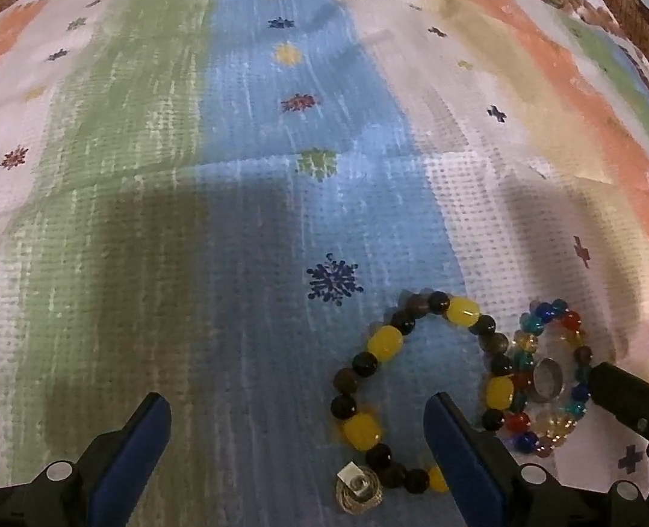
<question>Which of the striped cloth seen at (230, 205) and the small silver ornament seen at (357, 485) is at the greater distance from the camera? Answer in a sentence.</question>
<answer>The striped cloth is the more distant one.</answer>
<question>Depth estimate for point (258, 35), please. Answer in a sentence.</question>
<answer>I'd say 23.5 cm.</answer>
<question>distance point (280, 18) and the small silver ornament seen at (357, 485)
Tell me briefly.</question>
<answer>Roughly 31.3 cm in a straight line.</answer>
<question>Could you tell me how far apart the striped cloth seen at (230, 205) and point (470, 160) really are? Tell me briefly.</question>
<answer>~13.0 cm</answer>
